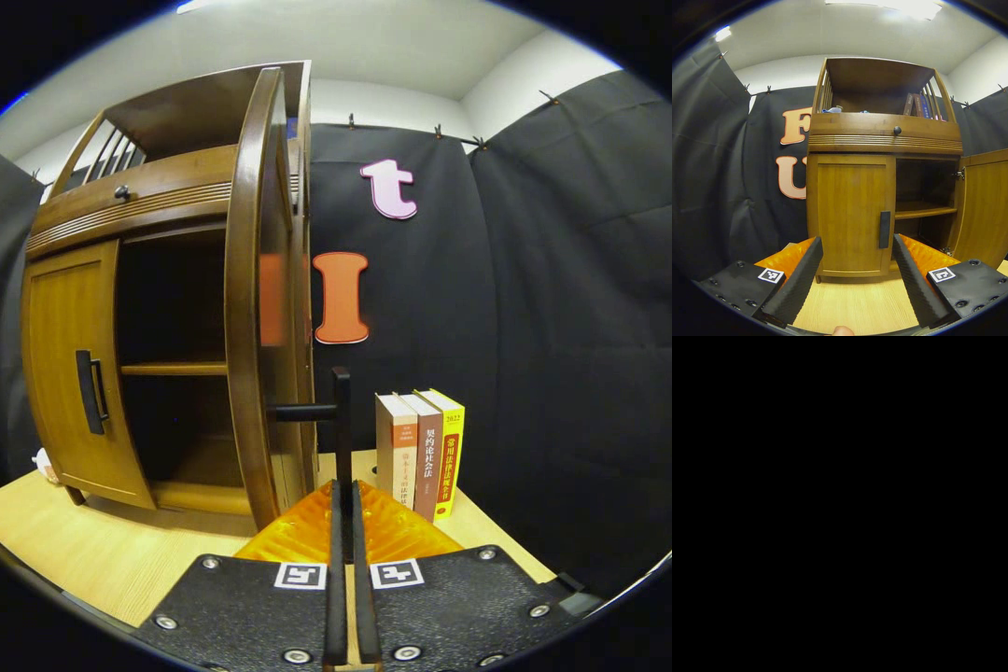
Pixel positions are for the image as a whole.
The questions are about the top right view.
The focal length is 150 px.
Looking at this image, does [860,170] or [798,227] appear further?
[798,227]

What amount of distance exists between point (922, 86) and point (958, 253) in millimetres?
1028

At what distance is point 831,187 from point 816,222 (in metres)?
0.141

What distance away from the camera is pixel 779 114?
3.487 feet

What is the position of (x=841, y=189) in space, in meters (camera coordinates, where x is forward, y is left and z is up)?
(0.458, -0.004, -0.076)

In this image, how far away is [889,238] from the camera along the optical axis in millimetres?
419

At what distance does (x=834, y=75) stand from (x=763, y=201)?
1.070m

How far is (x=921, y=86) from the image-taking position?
69.7 centimetres

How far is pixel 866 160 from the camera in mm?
457

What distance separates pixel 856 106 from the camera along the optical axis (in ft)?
2.903

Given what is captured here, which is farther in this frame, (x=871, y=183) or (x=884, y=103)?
(x=884, y=103)

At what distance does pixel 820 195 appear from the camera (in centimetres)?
45.9

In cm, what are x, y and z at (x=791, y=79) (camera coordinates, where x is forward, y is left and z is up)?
(114.5, 49.4, 96.3)

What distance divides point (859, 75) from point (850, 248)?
37.15 inches

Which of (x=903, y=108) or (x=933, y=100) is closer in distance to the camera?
(x=933, y=100)

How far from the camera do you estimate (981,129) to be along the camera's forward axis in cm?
83.2

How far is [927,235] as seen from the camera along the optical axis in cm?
65.6

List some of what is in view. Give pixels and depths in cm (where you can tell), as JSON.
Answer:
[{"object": "black vertical handle", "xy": [884, 229], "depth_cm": 40.6}, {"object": "inner shelf", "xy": [925, 210], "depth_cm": 46.4}, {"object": "top shelf", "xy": [882, 114]}, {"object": "wooden shoe cabinet", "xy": [885, 135], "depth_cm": 45.7}]
